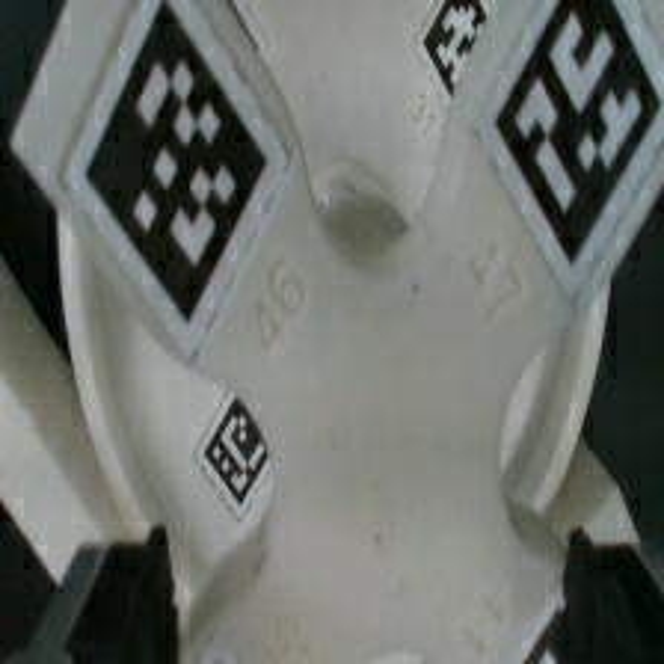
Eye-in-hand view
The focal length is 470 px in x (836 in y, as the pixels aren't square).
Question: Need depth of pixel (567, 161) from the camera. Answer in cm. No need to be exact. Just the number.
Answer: 7

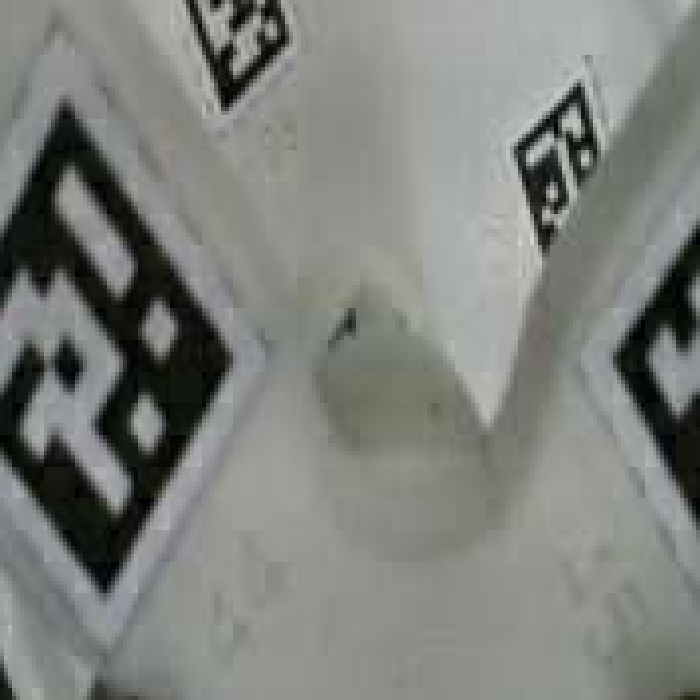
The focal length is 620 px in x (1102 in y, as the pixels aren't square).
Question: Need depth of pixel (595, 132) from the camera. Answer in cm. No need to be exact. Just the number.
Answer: 16

